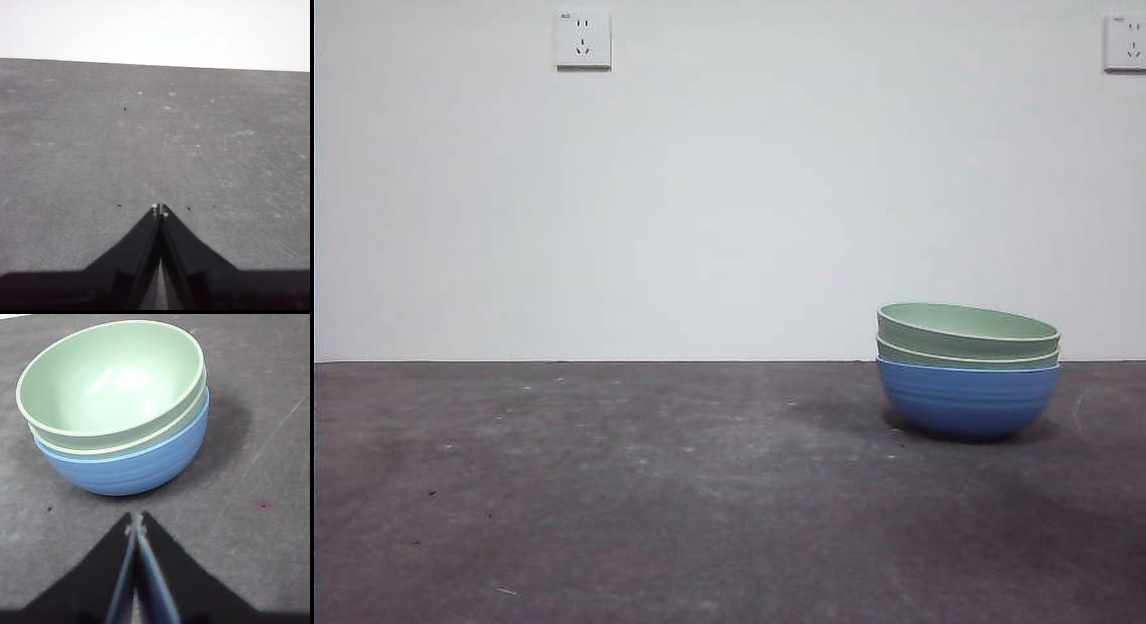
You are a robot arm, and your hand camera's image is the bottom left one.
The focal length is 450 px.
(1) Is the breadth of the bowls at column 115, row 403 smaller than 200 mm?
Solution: Yes.
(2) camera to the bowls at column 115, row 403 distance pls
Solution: 37.8 cm.
